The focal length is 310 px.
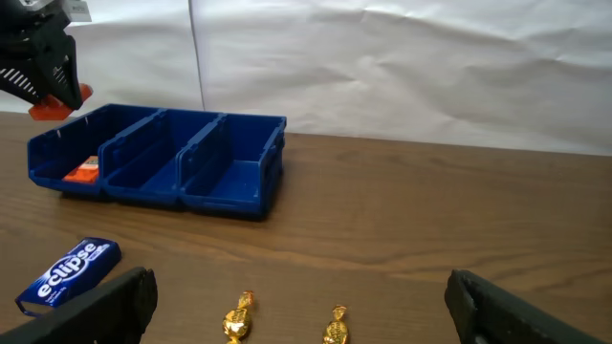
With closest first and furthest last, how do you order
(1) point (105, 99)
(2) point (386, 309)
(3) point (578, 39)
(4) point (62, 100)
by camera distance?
(2) point (386, 309) → (4) point (62, 100) → (3) point (578, 39) → (1) point (105, 99)

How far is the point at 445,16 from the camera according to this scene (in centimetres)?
49.1

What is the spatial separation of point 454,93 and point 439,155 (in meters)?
0.11

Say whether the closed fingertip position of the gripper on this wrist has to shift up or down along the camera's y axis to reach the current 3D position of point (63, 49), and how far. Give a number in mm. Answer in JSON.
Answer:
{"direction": "up", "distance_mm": 161}

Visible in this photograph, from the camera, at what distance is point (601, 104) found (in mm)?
525

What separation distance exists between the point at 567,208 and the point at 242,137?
47.6cm

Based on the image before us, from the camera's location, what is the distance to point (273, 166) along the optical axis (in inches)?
16.39

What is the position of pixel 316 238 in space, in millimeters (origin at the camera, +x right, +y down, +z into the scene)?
(13, 73, 363)

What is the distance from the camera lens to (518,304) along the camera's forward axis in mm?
72

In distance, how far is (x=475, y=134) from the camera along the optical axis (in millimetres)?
577

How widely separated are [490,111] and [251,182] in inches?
17.15

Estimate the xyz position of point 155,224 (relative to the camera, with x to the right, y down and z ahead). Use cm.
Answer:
(-18.0, 5.9, 37.8)

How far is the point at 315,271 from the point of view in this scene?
32.0 centimetres

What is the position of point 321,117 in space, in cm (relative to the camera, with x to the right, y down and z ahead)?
(3.3, -11.0, 59.6)

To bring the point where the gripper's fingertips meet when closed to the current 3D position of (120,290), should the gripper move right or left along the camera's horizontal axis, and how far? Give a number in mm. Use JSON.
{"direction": "left", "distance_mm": 47}

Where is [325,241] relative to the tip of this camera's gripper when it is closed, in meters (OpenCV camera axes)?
(0.024, 0.045, 0.259)

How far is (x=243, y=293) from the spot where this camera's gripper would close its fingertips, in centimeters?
20.9

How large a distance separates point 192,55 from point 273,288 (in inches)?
17.78

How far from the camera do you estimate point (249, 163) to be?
504 millimetres

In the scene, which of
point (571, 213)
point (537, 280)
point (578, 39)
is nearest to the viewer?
point (537, 280)

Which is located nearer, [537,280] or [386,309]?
[386,309]

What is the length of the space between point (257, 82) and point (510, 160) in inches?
18.57

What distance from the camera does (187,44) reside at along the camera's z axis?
55.5 cm

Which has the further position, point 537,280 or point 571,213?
point 571,213

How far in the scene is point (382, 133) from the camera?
1.961 ft

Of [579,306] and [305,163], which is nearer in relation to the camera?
[579,306]

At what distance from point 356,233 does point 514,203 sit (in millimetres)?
244
